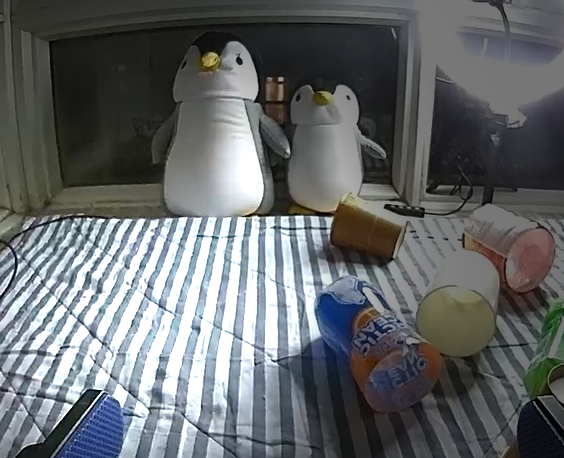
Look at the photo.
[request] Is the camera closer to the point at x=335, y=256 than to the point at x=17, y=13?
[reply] Yes
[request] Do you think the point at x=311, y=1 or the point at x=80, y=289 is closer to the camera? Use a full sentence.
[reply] Comparing the point at x=311, y=1 with the point at x=80, y=289, the nearer to the camera is the point at x=80, y=289.
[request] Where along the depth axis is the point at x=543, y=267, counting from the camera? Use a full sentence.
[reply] Relative to the camera, the point at x=543, y=267 sits at a depth of 514 mm.
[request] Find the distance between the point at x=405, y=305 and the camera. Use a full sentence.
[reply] As far as I can tell, the point at x=405, y=305 is 509 mm from the camera.
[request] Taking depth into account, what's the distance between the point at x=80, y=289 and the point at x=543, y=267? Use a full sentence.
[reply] The straight-line distance between the point at x=80, y=289 and the point at x=543, y=267 is 558 mm.
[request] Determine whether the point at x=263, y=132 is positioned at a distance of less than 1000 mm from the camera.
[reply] Yes
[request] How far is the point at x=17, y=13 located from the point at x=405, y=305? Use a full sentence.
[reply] A string stretched from the point at x=17, y=13 to the point at x=405, y=305 would measure 810 mm.
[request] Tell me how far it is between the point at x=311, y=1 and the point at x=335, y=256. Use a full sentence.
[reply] As the crow flies, the point at x=311, y=1 to the point at x=335, y=256 is 414 mm.
